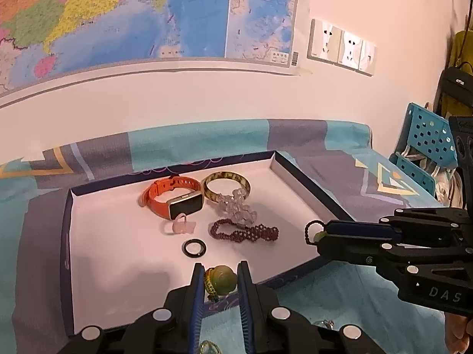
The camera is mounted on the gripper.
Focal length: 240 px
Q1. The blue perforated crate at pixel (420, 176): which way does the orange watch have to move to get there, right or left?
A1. right

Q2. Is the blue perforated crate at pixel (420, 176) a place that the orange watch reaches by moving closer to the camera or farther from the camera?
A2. farther

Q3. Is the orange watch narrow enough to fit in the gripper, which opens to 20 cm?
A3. yes

